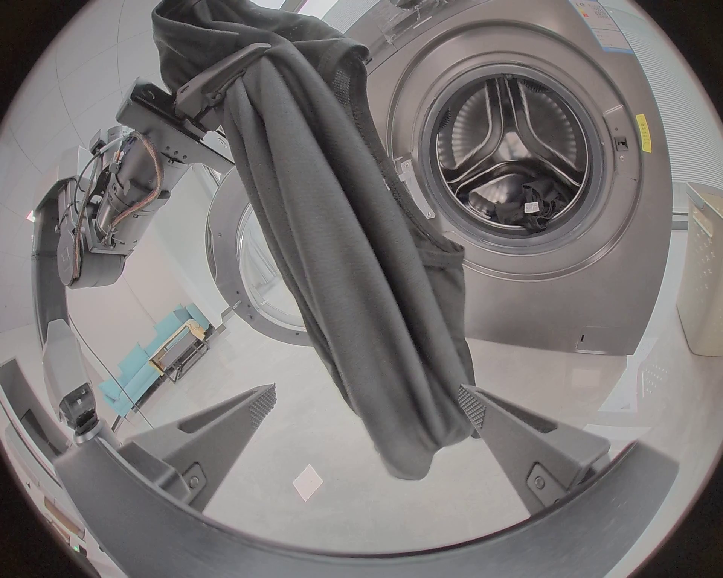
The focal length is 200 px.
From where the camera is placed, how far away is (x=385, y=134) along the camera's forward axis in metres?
0.330

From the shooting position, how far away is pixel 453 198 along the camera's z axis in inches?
15.46

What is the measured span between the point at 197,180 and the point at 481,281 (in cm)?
467.5

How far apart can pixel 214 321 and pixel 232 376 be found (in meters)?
1.948

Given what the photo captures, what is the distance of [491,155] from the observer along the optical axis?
426 mm

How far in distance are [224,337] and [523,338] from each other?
9.301 feet

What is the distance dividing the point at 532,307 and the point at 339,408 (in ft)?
2.022

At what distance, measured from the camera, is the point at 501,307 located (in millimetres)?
410

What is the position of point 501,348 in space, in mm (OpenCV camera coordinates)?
(395, 169, 471)

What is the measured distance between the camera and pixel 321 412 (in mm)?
593

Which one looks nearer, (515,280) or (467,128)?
(515,280)

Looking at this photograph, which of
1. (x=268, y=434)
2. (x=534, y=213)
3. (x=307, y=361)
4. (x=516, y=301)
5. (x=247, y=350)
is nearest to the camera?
(x=534, y=213)

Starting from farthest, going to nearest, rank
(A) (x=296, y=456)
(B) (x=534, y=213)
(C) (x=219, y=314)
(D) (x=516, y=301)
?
1. (C) (x=219, y=314)
2. (A) (x=296, y=456)
3. (D) (x=516, y=301)
4. (B) (x=534, y=213)

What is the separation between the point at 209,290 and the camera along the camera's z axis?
2.937m

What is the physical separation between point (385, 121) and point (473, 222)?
27.9 centimetres

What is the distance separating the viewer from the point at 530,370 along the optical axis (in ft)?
1.227

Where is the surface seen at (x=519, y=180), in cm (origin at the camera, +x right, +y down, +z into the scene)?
(44.9, -31.2, 42.1)

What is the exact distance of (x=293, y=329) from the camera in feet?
1.389

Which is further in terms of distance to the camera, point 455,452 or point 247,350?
point 247,350

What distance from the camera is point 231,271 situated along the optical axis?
35.2 centimetres

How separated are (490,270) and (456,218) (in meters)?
0.136

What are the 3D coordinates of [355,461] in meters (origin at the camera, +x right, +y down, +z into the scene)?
(-0.019, 0.448, 0.404)

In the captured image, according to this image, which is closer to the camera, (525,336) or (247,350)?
(525,336)
